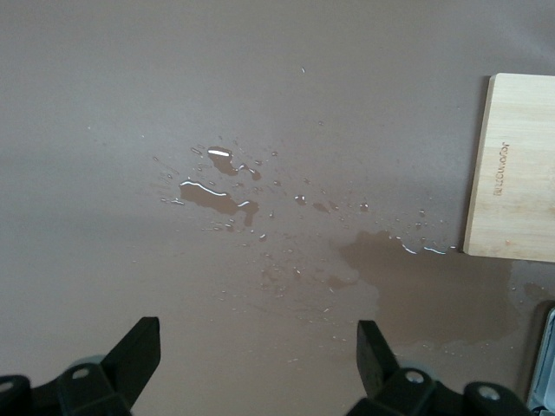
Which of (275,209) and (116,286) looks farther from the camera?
(116,286)

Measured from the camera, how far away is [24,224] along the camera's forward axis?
0.505 metres

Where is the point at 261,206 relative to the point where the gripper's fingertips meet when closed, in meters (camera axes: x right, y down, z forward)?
(-0.016, -0.069, 0.316)

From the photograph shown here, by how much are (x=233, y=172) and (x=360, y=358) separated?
366mm

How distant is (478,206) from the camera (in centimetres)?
45.0

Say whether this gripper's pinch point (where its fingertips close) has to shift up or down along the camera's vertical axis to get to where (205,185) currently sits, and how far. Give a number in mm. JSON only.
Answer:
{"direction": "up", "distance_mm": 99}

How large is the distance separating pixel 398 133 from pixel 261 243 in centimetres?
24.5

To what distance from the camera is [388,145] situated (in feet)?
1.499

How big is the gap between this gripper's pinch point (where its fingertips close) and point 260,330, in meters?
0.365

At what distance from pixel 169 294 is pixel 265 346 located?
16.7 cm

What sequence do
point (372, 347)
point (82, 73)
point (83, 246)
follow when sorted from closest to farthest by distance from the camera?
point (372, 347) < point (82, 73) < point (83, 246)

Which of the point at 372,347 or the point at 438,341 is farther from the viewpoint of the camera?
the point at 438,341

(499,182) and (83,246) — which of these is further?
(83,246)

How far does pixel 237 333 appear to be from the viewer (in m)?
0.511

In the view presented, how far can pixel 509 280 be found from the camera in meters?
0.475

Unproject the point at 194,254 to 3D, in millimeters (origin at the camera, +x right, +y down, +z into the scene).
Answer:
(-126, 63, 497)

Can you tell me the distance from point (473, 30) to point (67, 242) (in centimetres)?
64.1

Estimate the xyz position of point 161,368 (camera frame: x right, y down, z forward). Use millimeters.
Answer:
(-187, 249, 528)

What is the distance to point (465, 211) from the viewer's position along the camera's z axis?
46.4cm

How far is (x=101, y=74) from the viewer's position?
465 mm

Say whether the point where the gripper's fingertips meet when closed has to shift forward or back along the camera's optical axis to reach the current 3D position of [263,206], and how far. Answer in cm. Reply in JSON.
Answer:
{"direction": "forward", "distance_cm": 31.6}

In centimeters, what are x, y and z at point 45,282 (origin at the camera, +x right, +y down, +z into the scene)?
(-36.5, 11.1, 51.7)

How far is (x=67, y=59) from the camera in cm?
46.5

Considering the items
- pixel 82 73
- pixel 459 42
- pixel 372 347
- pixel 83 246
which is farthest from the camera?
pixel 83 246

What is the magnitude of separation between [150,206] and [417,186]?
381 millimetres

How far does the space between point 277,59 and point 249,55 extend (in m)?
0.038

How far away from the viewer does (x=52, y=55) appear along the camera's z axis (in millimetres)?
465
